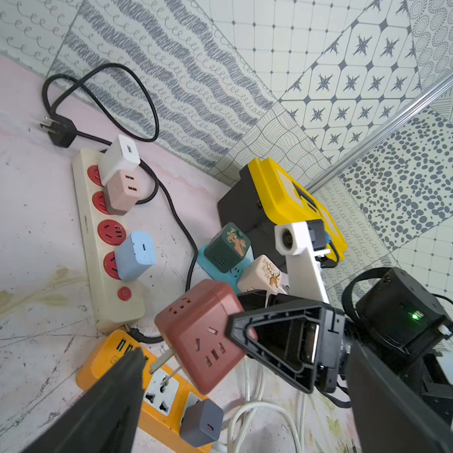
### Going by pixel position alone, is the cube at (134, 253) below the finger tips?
no

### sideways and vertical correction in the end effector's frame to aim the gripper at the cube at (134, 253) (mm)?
128mm left, then 76mm down

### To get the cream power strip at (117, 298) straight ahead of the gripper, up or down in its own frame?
down

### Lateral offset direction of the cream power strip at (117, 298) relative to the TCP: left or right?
left

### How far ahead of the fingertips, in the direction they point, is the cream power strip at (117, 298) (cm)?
16.3cm

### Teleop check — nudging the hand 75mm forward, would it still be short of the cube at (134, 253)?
yes

